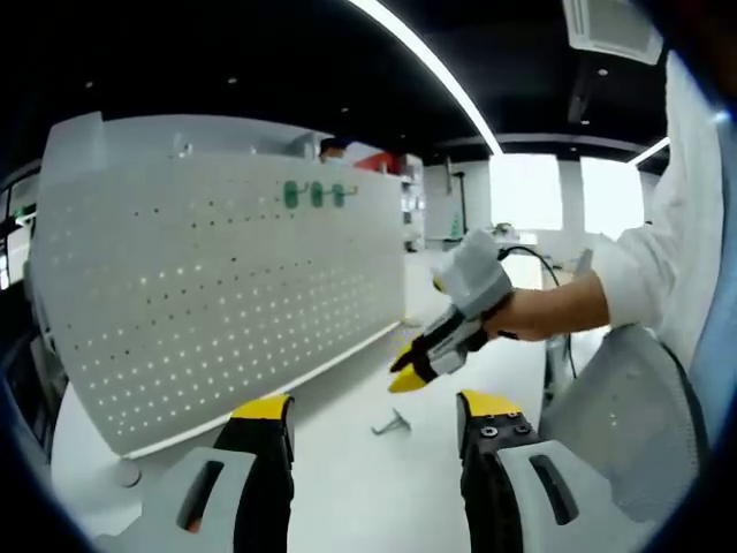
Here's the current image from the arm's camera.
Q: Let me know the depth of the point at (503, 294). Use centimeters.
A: 22.3 cm
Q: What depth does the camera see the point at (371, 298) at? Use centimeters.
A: 53.0 cm
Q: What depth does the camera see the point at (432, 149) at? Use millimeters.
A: 4558 mm
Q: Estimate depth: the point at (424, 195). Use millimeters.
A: 4872 mm
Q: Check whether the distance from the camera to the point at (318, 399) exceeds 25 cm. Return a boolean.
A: True
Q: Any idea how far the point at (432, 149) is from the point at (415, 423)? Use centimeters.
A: 537.1 cm
